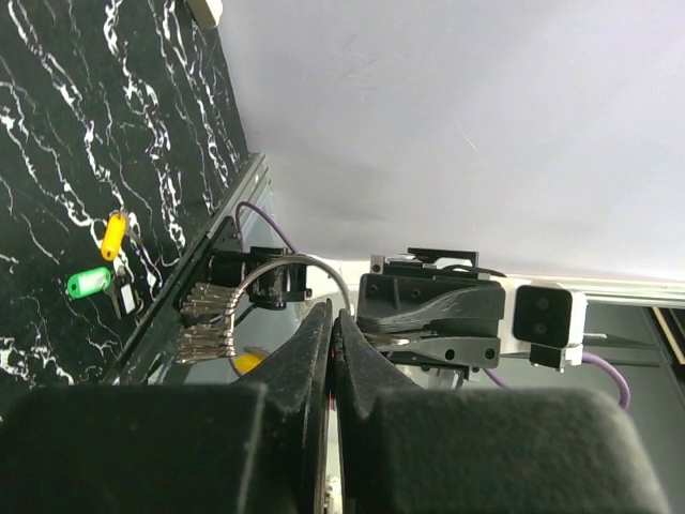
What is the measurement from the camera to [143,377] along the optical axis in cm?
48.7

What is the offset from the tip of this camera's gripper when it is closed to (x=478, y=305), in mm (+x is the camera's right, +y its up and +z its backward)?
(98, -12, -129)

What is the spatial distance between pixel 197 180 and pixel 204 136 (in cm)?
6.8

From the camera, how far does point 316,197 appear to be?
859 mm

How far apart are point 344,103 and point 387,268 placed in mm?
483

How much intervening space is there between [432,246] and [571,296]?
2.061ft

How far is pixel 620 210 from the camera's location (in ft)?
2.491

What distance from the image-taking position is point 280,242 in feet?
3.149

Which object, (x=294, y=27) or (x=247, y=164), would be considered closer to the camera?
(x=294, y=27)

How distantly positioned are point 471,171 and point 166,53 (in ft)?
1.727

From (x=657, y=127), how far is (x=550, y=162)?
0.507ft

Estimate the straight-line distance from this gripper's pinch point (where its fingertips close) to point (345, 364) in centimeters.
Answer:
5.8

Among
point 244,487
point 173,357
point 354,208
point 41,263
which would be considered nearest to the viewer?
point 244,487

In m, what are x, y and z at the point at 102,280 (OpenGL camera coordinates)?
(-0.228, -0.020, -0.407)

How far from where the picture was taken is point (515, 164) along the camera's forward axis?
0.732 metres

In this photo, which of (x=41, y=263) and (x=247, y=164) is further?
(x=247, y=164)

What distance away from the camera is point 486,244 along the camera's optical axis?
871 mm

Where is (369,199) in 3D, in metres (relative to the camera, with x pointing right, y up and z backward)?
(0.070, 0.120, -0.840)

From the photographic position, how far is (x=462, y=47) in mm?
614

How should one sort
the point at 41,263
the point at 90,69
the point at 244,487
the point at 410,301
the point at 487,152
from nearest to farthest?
the point at 244,487, the point at 410,301, the point at 41,263, the point at 90,69, the point at 487,152

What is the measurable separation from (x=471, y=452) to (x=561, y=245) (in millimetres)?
924

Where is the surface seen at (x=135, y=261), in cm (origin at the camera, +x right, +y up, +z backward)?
(-22.2, -0.2, -46.4)

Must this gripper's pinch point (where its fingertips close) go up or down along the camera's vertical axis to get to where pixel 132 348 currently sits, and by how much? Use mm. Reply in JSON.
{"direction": "down", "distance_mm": 80}

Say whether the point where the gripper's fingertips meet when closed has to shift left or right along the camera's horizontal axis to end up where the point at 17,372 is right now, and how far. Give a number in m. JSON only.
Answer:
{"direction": "left", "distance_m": 0.250}

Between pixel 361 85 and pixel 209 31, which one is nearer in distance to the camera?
pixel 209 31

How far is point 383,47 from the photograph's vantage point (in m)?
0.635

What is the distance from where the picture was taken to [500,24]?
1.917 feet
